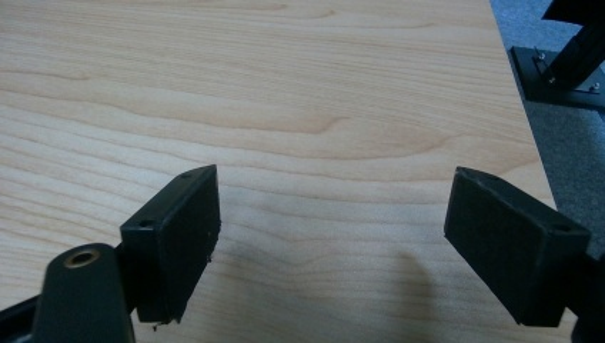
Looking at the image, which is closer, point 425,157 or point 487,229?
point 487,229

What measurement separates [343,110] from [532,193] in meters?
0.090

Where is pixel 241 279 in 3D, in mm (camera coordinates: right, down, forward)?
(-21, 38, 108)

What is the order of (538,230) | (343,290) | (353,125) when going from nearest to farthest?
1. (538,230)
2. (343,290)
3. (353,125)

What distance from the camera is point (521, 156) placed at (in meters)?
0.141

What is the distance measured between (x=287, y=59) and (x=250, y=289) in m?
0.126

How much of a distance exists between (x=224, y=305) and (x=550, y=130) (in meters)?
1.256

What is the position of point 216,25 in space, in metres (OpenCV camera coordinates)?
(-0.054, -0.092, 0.195)

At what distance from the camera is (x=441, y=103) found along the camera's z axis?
0.160 m

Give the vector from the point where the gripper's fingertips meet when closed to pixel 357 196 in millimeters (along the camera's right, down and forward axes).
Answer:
(14, 4, 16)

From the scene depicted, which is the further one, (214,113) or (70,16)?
(70,16)

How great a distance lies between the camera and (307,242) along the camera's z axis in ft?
0.382

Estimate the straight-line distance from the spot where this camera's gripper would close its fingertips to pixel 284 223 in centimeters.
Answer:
2.2

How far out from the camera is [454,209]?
0.093 metres

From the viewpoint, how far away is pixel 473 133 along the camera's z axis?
0.488 feet

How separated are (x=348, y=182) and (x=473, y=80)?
10.0 cm

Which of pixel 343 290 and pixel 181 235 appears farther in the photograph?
pixel 343 290

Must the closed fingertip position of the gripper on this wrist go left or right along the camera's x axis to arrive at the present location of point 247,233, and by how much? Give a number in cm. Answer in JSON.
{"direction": "left", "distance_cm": 2.9}

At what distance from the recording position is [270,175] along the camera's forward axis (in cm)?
13.3

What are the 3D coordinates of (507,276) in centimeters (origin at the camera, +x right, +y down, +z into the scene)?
(4.9, 2.5, 7.4)

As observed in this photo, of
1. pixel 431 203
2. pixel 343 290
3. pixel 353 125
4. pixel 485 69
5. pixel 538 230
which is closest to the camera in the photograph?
pixel 538 230

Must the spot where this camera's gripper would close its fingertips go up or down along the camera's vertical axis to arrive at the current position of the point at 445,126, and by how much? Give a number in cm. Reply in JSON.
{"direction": "up", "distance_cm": 2.8}

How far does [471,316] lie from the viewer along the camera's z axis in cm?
10.4

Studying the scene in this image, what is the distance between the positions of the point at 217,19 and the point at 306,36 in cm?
5.9

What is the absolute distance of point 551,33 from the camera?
1286 millimetres

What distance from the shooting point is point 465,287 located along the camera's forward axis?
109 mm
